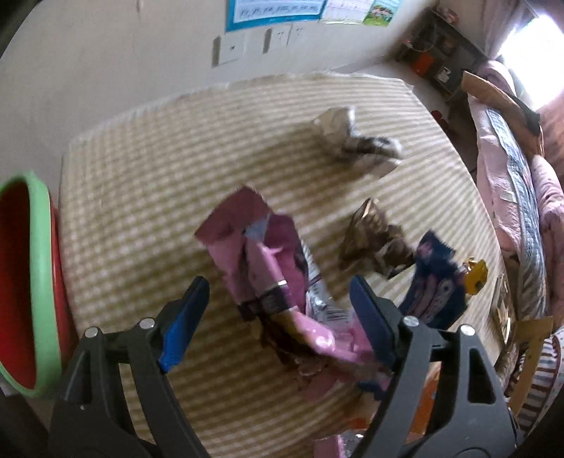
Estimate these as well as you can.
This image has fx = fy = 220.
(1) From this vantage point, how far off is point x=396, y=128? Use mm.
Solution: 238mm.
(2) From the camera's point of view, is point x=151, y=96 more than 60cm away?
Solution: No.
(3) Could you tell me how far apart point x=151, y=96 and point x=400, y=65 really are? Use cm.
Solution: 207.9cm.
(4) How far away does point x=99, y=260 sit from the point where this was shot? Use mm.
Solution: 120mm.
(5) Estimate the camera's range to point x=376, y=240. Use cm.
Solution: 13.3cm.
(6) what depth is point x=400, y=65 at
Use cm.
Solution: 137.7cm.
